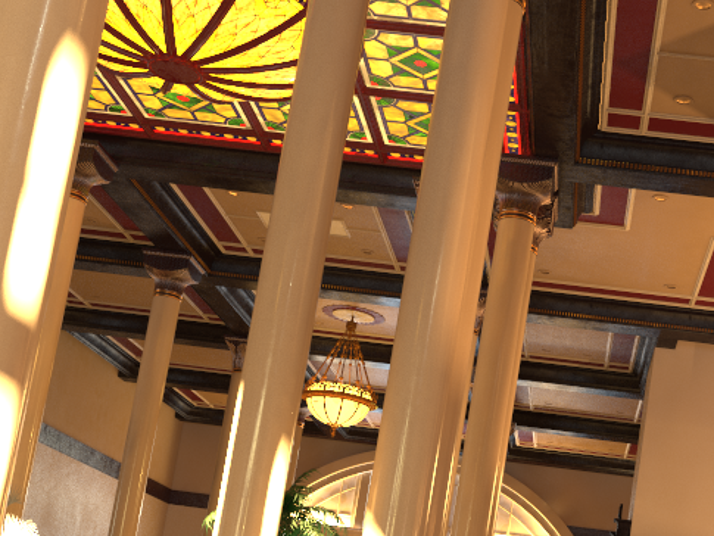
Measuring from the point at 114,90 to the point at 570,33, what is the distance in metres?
5.13

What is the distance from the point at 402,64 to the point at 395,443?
18.1 ft

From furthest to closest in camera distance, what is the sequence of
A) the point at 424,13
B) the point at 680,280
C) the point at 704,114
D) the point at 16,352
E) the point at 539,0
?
1. the point at 680,280
2. the point at 704,114
3. the point at 424,13
4. the point at 539,0
5. the point at 16,352

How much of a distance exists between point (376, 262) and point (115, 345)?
8.81 meters

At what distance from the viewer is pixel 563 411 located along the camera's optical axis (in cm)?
2407

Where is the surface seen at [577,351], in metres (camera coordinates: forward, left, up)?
(19.82, -3.44, -1.27)

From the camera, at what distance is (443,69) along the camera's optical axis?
7712 millimetres

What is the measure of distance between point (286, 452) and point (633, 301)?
1054cm

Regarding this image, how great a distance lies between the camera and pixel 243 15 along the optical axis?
35.0ft

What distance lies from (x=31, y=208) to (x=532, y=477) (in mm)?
25555

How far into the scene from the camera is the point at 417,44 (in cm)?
1141

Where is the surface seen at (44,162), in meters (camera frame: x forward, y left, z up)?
(4.03, 0.91, 0.29)

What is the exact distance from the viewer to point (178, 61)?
11104 mm

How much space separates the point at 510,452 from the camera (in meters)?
28.1

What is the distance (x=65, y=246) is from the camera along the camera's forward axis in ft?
45.9

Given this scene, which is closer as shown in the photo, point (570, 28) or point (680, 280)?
point (570, 28)

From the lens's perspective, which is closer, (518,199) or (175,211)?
(518,199)

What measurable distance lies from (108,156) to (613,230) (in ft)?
18.2

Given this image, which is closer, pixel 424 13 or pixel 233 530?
pixel 233 530

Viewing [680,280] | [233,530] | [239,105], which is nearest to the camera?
[233,530]

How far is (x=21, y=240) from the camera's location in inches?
155

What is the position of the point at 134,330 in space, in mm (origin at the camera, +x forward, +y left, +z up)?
(22187, 3673, -1100)

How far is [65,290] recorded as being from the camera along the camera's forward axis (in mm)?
13929
